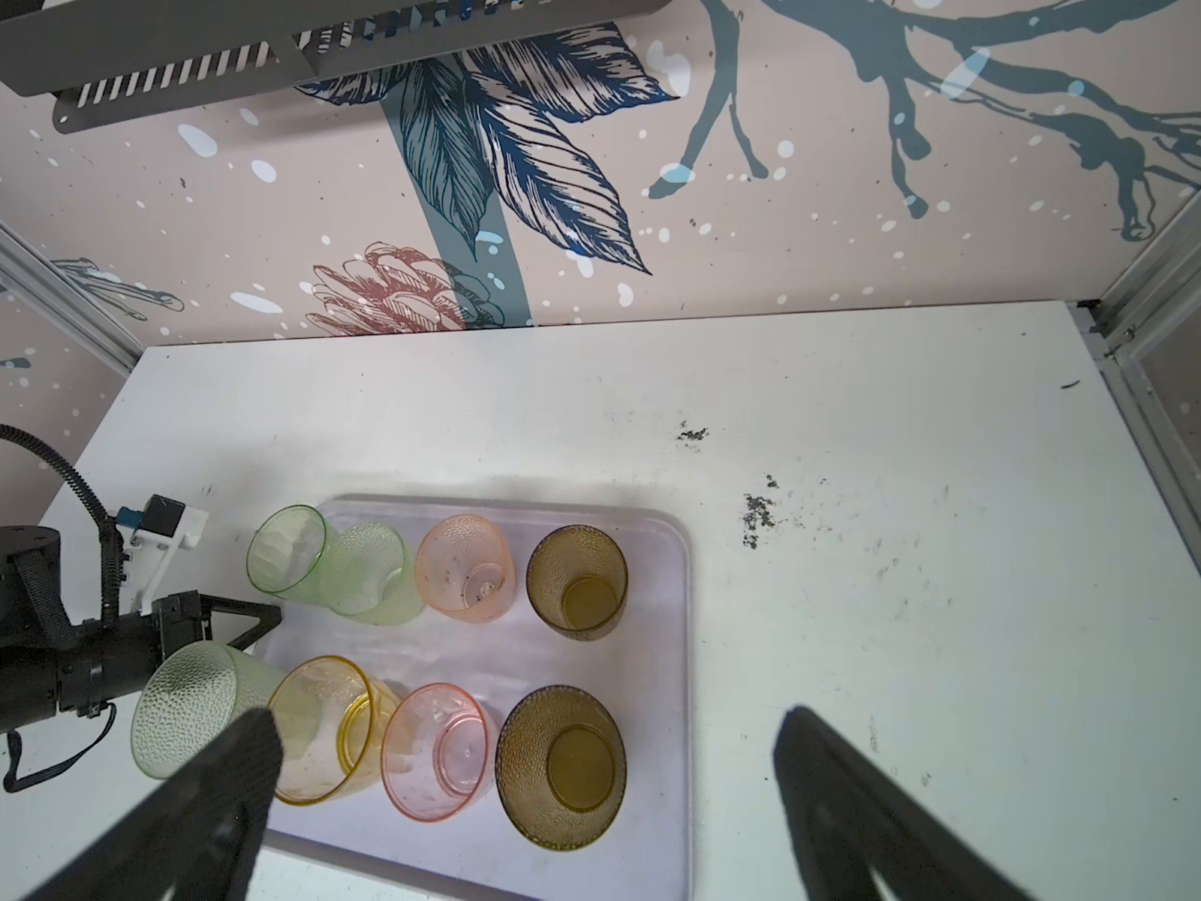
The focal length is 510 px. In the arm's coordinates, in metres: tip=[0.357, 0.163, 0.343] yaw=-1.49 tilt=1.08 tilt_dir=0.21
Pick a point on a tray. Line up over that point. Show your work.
Tray: at (502, 658)
Spot straight below the gripper: (633, 785)
Gap right in the image ≈ -0.096 m
Gap up in the image ≈ 0.085 m
Image right, in the arm's axes = (cos(yaw), sin(yaw)) = (cos(-1.49), sin(-1.49)) = (0.081, -0.997)
Image up, in the arm's axes = (-sin(yaw), cos(yaw)) = (0.997, 0.081)
Move = gap right · image right + gap up · image up = -0.096 · (0.081, -0.997) + 0.085 · (0.997, 0.081) = (0.077, 0.103) m
New position = tip + move = (0.357, 0.163) + (0.077, 0.103) = (0.434, 0.266) m
Length of the move = √(0.077² + 0.103²) = 0.129 m
Lined up to begin with (within 0.02 m)? 0.129 ≥ 0.02, so no
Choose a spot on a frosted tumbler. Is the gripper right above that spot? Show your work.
Frosted tumbler: at (212, 680)
Spot straight below the gripper: (633, 785)
Gap right in the image ≈ -0.268 m
Gap up in the image ≈ 0.059 m
Image right, in the arm's axes = (cos(yaw), sin(yaw)) = (cos(-1.49), sin(-1.49)) = (0.081, -0.997)
Image up, in the arm's axes = (-sin(yaw), cos(yaw)) = (0.997, 0.081)
Move = gap right · image right + gap up · image up = -0.268 · (0.081, -0.997) + 0.059 · (0.997, 0.081) = (0.037, 0.272) m
New position = tip + move = (0.357, 0.163) + (0.037, 0.272) = (0.394, 0.435) m
Length of the move = √(0.037² + 0.272²) = 0.275 m
Lined up (within 0.02 m)? 0.275 ≥ 0.02, so no
